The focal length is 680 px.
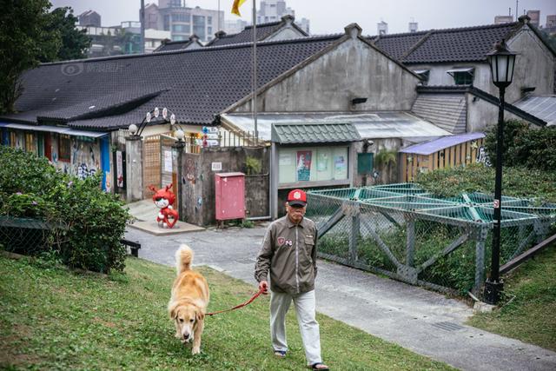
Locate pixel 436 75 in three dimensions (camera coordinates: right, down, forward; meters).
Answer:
(9.09, -6.33, 39.09)

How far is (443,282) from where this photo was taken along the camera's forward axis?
13.5 m

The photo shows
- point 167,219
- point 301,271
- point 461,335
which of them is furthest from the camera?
point 167,219

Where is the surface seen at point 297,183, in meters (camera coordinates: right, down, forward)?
(0.64, -0.06, 22.41)

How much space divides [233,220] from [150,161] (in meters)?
5.25

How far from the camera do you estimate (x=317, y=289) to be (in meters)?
13.9

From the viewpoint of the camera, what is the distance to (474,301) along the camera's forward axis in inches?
492

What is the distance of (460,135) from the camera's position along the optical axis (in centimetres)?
2681

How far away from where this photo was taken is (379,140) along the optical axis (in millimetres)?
24844

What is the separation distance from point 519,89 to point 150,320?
3328cm

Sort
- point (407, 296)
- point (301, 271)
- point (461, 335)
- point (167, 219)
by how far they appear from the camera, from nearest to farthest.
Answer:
point (301, 271), point (461, 335), point (407, 296), point (167, 219)

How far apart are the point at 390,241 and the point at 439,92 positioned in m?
15.5

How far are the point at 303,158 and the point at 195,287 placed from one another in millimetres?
14899

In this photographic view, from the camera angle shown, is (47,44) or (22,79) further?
(22,79)

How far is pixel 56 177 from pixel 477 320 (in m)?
7.55

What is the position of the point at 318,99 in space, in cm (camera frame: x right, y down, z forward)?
(159, -337, 2675)

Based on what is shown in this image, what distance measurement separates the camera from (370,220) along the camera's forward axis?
51.1 feet

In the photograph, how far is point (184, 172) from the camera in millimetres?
21594

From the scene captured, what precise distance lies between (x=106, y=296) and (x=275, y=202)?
12882 mm

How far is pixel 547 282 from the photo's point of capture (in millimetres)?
12273

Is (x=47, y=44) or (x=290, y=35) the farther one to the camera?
(x=290, y=35)

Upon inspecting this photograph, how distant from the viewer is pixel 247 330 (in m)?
9.45

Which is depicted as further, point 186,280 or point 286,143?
point 286,143
